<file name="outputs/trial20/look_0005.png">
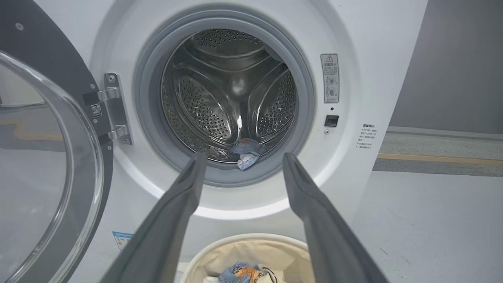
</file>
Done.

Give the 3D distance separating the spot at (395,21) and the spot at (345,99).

It's about 0.133 m.

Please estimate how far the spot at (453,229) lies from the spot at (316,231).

About 1.122 m, straight-line.

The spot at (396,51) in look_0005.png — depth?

The depth is 0.290 m.

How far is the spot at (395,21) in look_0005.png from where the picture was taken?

It's about 0.273 m away.

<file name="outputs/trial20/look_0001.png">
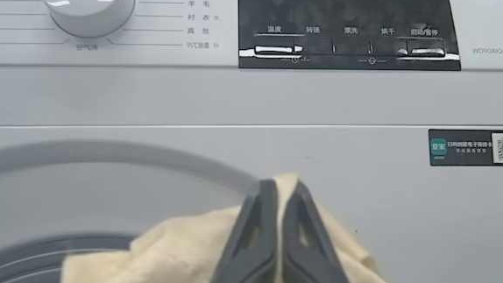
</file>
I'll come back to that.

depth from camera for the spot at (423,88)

About 0.280 m.

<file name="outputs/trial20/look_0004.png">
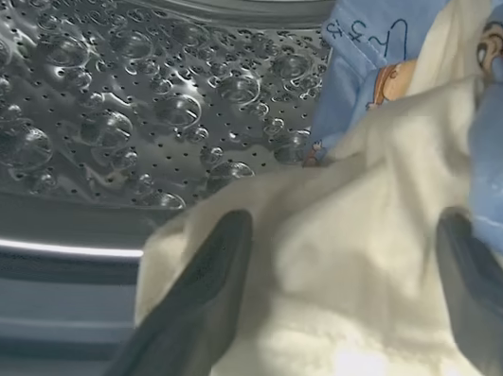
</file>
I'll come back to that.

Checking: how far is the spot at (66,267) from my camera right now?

Its depth is about 0.142 m.

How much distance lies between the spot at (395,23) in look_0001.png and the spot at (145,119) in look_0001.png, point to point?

I'd say 0.178 m.

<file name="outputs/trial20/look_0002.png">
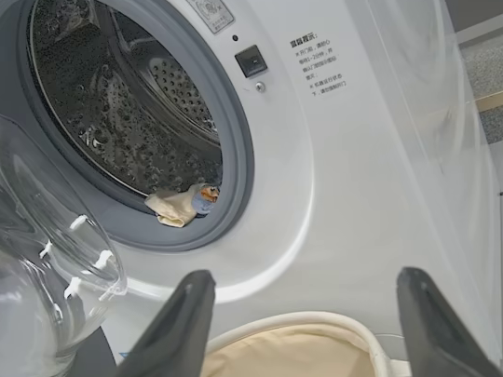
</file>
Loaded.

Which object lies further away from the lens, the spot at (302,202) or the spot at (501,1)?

The spot at (501,1) is further away.

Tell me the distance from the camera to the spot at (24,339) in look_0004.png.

Roughly 0.129 m.

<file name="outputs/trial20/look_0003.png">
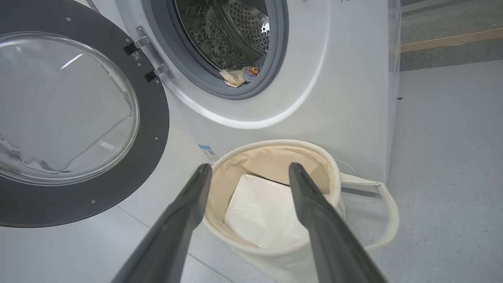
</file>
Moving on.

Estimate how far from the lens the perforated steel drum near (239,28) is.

Depth: 0.724 m.

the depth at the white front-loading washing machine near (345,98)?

Roughly 0.328 m.

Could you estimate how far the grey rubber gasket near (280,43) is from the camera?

0.335 m, roughly.

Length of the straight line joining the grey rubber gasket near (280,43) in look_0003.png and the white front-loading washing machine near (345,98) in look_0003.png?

I get 0.148 m.

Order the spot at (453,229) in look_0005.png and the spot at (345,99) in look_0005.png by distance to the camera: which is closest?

Pretty sure it's the spot at (345,99) in look_0005.png.

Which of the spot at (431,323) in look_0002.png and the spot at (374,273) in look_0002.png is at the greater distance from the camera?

The spot at (374,273) in look_0002.png is more distant.

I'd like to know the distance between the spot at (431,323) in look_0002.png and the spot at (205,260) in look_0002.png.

Roughly 0.532 m in a straight line.

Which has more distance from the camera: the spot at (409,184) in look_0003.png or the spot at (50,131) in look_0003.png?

My answer is the spot at (409,184) in look_0003.png.

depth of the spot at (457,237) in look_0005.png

The camera is 0.707 m from the spot at (457,237) in look_0005.png.

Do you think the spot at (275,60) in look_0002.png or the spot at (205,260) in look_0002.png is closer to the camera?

The spot at (275,60) in look_0002.png is closer to the camera.

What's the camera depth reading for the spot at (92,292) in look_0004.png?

The depth is 0.137 m.

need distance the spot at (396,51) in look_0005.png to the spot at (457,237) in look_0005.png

Looks like 0.899 m.

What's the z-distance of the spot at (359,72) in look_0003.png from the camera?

It's about 0.288 m away.

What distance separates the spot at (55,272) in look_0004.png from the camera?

The depth is 0.140 m.

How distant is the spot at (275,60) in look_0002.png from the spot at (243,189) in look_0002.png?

About 0.152 m, straight-line.

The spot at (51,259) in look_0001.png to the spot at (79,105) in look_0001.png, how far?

roughly 0.098 m

